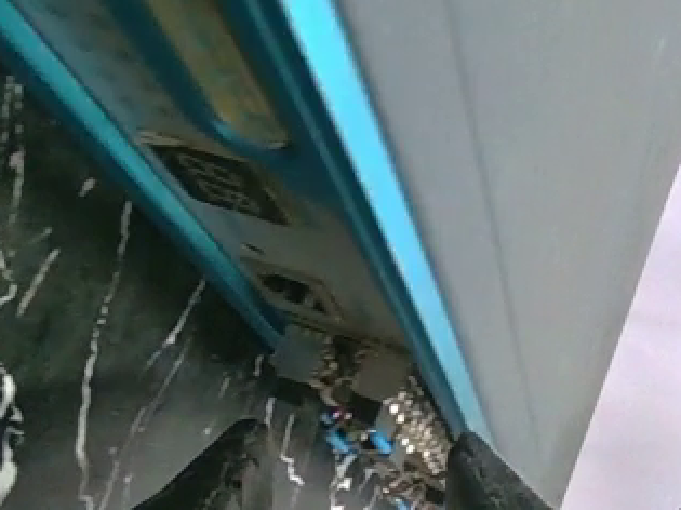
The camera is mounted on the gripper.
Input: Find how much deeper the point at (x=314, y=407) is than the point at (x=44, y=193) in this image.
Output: It's 104 mm deeper.
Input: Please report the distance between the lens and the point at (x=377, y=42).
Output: Estimated at 79 mm.
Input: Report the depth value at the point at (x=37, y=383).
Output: 120 mm.
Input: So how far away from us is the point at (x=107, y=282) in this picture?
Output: Its depth is about 129 mm.
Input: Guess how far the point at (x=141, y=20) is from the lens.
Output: Depth: 74 mm.
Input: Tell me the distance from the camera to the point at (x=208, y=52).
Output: Around 74 mm.
